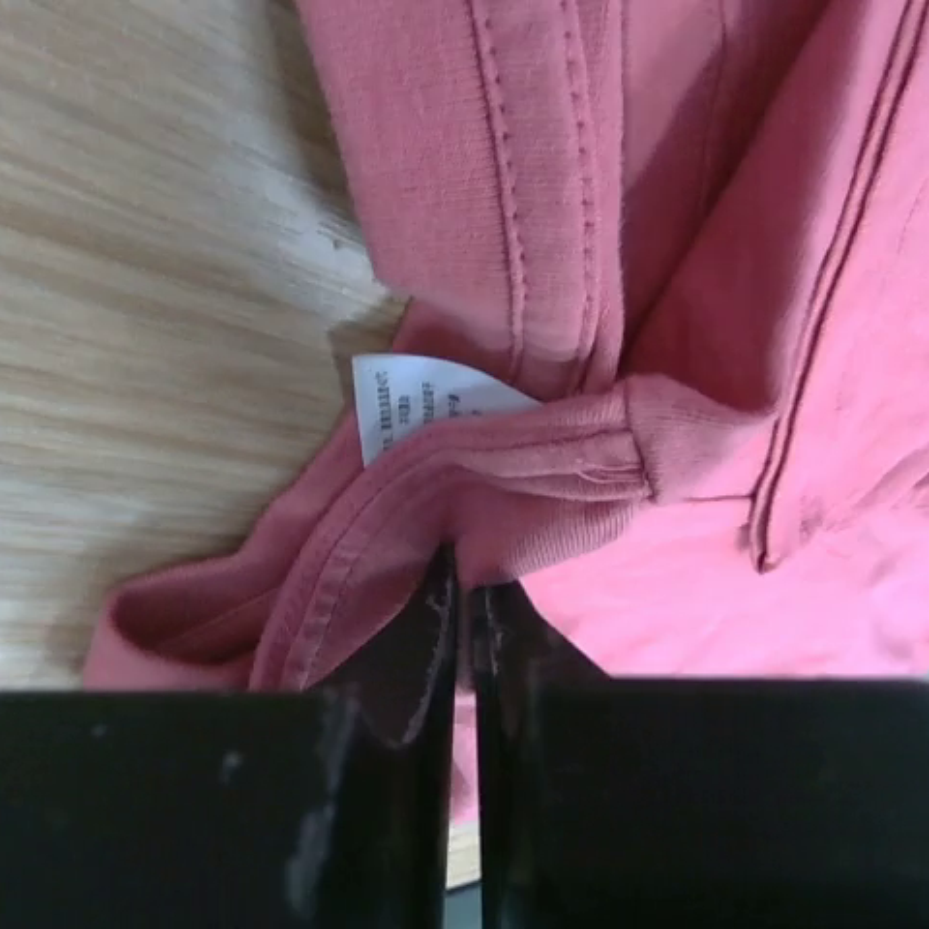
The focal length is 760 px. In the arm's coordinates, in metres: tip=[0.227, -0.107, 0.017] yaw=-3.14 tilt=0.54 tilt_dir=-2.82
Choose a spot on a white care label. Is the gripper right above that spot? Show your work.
White care label: at (401, 391)
Going straight down, the gripper lands at: (453, 539)
Gap right in the image ~ -0.010 m
Gap up in the image ~ 0.042 m
Image right, in the arm's axes = (cos(yaw), sin(yaw)) = (cos(-3.14), sin(-3.14)) = (-1.000, -0.002)
Image up, in the arm's axes = (-sin(yaw), cos(yaw)) = (0.002, -1.000)
Move = gap right * image right + gap up * image up = -0.010 * (-1.000, -0.002) + 0.042 * (0.002, -1.000) = (0.010, -0.042) m
New position = tip + move = (0.227, -0.107) + (0.010, -0.042) = (0.237, -0.149) m
Length of the move = sqrt(0.010**2 + (-0.042)**2) = 0.043 m
Lined up (within 0.02 m)? 0.043 >= 0.02, so no
